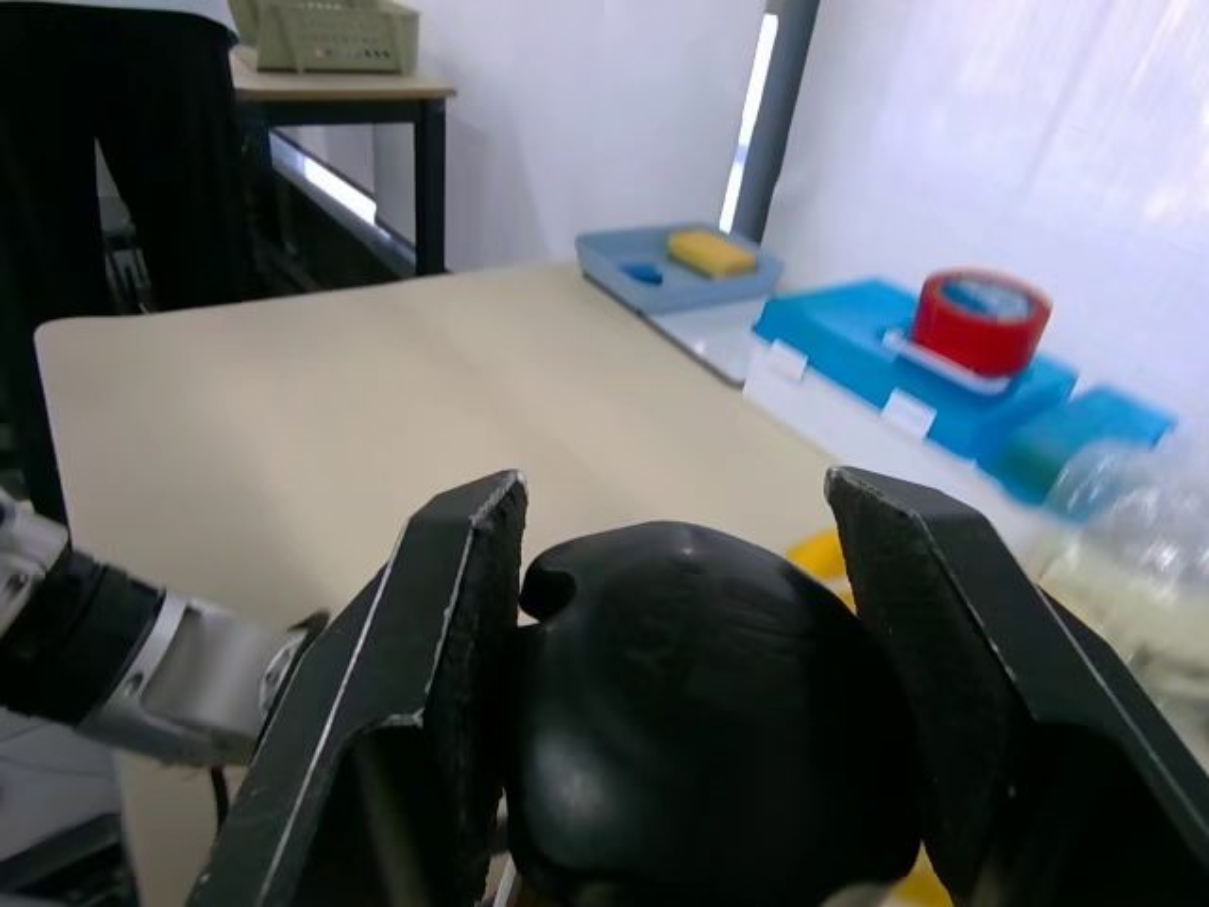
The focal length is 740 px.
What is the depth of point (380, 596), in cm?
6.7
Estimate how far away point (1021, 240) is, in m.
0.818
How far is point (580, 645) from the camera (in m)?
0.072
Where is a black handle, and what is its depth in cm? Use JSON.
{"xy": [688, 747], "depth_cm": 6.4}
